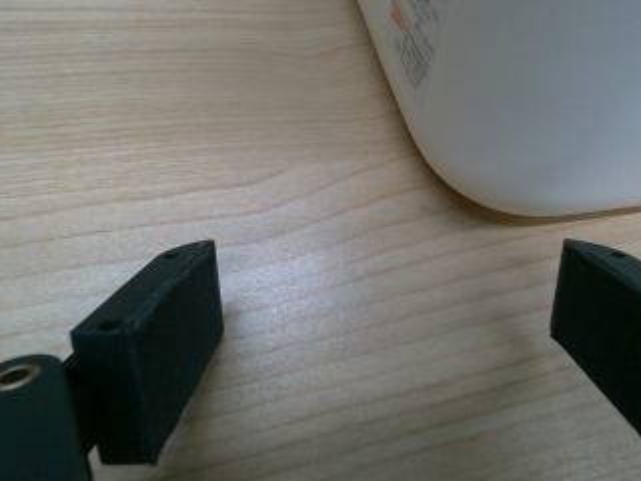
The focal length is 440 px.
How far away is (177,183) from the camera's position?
12.3 centimetres

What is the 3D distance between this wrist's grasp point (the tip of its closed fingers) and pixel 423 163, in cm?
3.8

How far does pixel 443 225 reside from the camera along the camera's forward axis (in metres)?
0.119

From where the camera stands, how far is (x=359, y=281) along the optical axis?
4.34 inches

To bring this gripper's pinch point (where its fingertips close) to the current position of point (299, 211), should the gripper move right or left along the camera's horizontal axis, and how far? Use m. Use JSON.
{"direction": "left", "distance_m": 0.022}

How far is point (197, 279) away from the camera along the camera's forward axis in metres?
0.080

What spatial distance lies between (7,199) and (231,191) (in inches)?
2.29

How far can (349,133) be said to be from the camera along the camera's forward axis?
0.441 ft

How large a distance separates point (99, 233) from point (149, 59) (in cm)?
6.7

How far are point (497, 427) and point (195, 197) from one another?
95 millimetres

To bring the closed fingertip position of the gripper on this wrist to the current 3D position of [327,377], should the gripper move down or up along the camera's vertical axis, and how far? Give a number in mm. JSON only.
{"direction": "down", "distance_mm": 23}

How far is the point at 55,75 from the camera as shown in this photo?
0.465ft

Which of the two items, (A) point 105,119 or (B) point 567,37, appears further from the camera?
(A) point 105,119

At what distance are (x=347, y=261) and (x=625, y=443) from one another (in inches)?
2.99

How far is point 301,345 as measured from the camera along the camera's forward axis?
0.335 feet

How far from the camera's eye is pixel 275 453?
9.1 cm

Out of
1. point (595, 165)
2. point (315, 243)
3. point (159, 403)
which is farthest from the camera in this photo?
point (315, 243)

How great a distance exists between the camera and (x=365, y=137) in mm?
134

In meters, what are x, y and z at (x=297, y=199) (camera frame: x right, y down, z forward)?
(-0.006, -0.011, 0.122)

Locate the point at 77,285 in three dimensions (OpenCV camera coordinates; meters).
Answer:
(-0.058, 0.011, 0.108)

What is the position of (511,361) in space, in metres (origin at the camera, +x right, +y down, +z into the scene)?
(0.046, 0.029, 0.101)

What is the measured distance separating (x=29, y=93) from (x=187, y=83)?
0.047 metres

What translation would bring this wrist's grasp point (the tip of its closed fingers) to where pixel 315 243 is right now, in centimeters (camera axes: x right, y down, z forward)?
(-1.7, -0.7, 0.2)

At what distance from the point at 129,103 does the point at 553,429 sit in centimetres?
14.6

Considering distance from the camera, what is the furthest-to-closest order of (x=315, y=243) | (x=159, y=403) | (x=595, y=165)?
(x=315, y=243) > (x=595, y=165) > (x=159, y=403)

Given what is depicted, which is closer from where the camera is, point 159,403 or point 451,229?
point 159,403

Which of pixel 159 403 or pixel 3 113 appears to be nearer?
pixel 159 403
